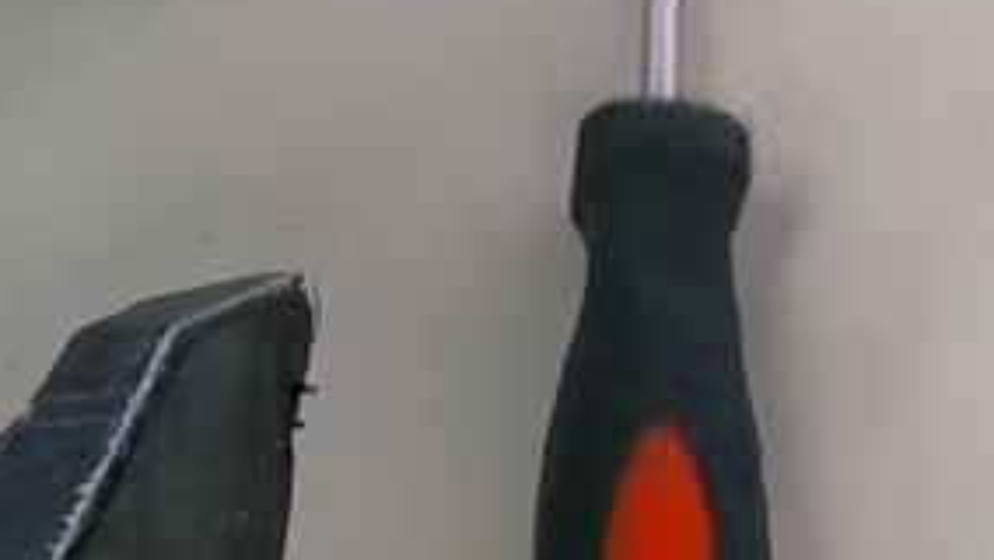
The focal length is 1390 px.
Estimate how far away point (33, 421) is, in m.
0.071
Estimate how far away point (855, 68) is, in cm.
19.5
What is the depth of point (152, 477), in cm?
6.9
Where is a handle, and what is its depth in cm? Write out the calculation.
Pixel: (666, 463)
Edge pixels: (551, 428), (754, 428)
Span in pixels = 754 − 551 = 203 px
Actual span ≈ 2.2 cm
Depth = focal length × actual span ÷ span in pixels = 1390 × 2.2 ÷ 203 = 15.1 cm
